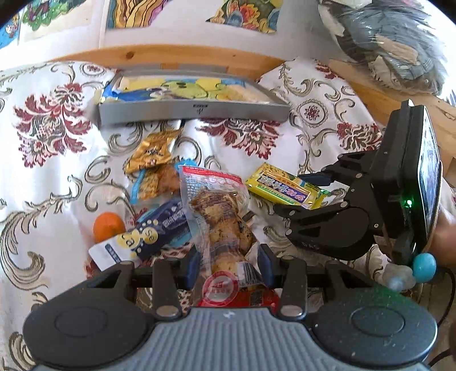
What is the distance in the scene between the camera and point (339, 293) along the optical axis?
2.58 inches

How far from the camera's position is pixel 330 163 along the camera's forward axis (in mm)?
342

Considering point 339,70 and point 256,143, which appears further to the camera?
point 339,70

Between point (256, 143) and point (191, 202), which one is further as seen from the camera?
point (256, 143)

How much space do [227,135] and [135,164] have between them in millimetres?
154

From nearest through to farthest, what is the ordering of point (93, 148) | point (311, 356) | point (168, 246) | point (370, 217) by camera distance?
point (311, 356), point (370, 217), point (168, 246), point (93, 148)

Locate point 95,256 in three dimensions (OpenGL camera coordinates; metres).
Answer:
(-0.126, -0.054, -0.165)

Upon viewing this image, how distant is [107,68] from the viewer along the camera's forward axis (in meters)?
0.367

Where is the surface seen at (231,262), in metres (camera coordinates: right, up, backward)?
(0.001, -0.040, -0.127)

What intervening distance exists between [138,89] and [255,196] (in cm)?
38.9

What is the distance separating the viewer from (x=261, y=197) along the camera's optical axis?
0.272 metres

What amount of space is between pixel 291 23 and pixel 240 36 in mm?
206

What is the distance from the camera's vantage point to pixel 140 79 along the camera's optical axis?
447 mm

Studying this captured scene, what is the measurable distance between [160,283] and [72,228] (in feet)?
0.586

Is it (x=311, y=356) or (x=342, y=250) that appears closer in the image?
(x=311, y=356)

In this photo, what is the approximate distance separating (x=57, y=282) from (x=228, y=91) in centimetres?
47.0

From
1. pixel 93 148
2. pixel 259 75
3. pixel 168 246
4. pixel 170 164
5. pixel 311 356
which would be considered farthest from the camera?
pixel 259 75

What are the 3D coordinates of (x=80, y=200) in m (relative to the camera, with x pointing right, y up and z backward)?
(-0.187, -0.003, -0.217)

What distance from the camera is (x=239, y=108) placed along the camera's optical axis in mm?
350

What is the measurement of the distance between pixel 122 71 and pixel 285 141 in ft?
1.434

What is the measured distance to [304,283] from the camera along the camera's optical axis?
0.076 meters

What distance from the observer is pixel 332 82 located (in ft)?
1.330

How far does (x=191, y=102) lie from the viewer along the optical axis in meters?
0.312
